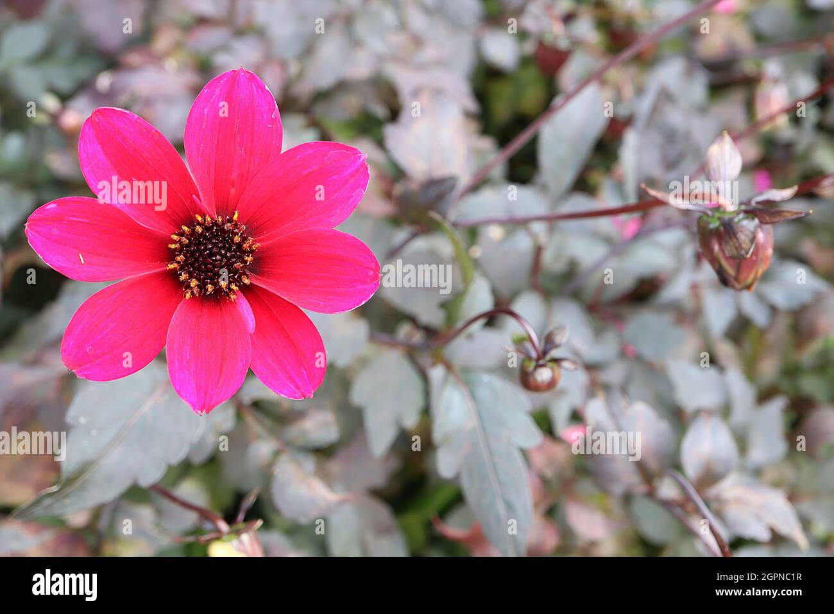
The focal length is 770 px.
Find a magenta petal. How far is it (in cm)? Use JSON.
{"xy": [230, 137], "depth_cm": 19.4}
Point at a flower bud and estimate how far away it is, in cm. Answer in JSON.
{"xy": [731, 243], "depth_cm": 19.9}
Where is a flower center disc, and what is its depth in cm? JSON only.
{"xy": [212, 256], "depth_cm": 21.2}
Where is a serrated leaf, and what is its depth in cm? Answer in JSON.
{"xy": [119, 441], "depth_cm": 22.0}
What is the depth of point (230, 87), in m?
0.19
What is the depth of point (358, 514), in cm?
29.2
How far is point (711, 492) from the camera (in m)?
0.27
